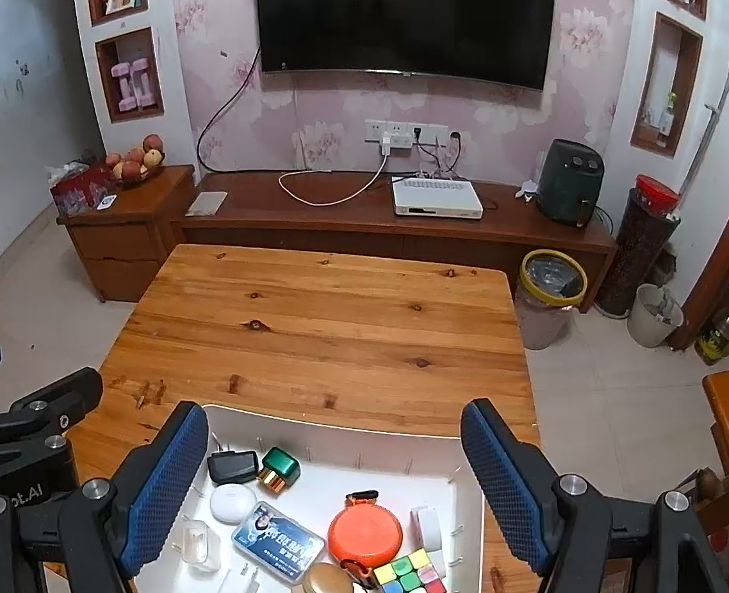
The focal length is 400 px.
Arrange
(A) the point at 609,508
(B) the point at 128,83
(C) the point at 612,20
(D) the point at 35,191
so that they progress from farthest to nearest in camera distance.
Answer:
(D) the point at 35,191, (B) the point at 128,83, (C) the point at 612,20, (A) the point at 609,508

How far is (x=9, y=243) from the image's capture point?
170.7 centimetres

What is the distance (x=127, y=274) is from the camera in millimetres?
1387

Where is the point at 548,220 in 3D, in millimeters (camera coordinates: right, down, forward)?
(722, -294, 1416)

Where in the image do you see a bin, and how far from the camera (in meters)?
[551,296], 1.211 meters

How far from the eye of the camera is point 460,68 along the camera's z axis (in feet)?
4.047

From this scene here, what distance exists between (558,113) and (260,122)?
1.224m

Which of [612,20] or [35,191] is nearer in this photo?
[612,20]

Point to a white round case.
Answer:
(232, 502)

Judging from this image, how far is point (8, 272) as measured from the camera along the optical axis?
1644 millimetres

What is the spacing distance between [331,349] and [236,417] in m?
0.200

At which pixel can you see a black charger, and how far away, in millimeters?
(232,466), 401 millimeters

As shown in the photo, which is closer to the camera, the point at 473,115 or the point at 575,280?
the point at 575,280

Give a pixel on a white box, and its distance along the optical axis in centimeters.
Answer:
(436, 200), 137.8 centimeters

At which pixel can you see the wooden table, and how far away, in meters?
[318, 334], 0.587 meters

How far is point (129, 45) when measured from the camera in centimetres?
116.7

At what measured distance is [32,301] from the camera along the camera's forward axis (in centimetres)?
148.7

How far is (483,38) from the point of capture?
3.753ft

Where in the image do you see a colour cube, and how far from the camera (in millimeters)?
(409, 579), 297 millimeters

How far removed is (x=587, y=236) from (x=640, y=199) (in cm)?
27.7

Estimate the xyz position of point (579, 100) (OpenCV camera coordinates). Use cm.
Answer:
(89.3, -79.6, 130.4)

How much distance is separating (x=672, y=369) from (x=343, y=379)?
1.623m

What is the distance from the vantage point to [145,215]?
1189 millimetres
